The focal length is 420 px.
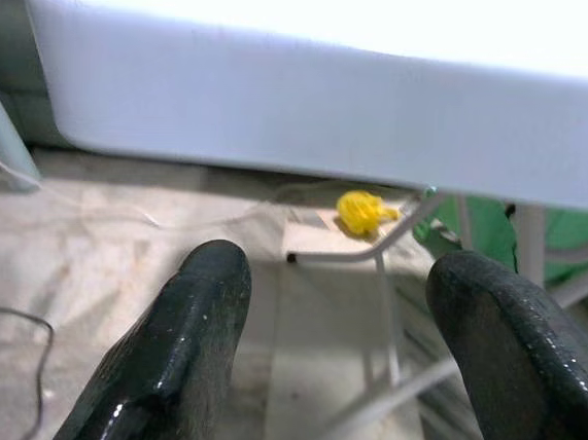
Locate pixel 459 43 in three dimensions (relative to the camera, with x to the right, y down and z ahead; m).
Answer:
(0.047, -0.050, 0.116)

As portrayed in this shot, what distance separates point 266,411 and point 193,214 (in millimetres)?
588

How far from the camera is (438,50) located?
0.377 feet

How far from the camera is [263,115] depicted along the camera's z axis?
0.125 meters

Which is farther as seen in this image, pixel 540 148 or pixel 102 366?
pixel 540 148

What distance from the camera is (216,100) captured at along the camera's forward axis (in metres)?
0.123

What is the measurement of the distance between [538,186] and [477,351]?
0.080 meters

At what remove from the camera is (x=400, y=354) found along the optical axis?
0.877m

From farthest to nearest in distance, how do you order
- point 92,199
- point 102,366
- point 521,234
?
point 92,199, point 521,234, point 102,366

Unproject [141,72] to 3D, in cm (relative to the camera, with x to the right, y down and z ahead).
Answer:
(-4.3, -4.1, 12.0)

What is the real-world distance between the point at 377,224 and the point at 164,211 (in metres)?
0.585

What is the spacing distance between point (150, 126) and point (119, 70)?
0.017 meters

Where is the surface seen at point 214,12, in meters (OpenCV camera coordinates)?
(-0.021, -0.055, 0.113)

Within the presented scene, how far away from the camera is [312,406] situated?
78.1 cm

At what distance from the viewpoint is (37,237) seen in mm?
1043

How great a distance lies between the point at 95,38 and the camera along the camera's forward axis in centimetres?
11.6

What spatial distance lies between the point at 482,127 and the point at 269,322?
2.739 ft

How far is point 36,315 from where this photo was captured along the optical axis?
34.46 inches

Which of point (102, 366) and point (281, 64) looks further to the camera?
point (281, 64)

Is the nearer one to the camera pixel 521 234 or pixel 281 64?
pixel 281 64

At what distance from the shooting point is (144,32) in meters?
0.114

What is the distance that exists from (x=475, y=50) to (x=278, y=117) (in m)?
0.059

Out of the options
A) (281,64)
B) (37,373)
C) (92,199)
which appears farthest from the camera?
(92,199)
